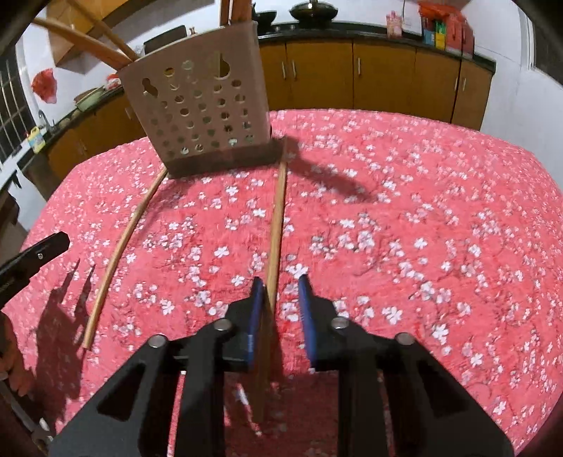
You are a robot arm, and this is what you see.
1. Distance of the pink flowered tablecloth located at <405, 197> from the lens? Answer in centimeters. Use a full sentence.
Measured from the camera, the pink flowered tablecloth located at <405, 197> is 16.8 centimeters away.
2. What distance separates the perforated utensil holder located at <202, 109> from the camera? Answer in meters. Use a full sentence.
In camera coordinates, the perforated utensil holder located at <202, 109> has a depth of 0.167 meters.
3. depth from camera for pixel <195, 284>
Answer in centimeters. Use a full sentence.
In camera coordinates, pixel <195, 284> has a depth of 13.9 centimeters.
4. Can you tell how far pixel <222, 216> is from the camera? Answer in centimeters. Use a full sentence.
Relative to the camera, pixel <222, 216> sits at a depth of 17.7 centimeters.
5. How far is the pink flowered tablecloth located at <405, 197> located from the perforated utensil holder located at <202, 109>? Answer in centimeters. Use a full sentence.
The distance of the pink flowered tablecloth located at <405, 197> from the perforated utensil holder located at <202, 109> is about 19.8 centimeters.
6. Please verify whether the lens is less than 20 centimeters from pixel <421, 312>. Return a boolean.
true
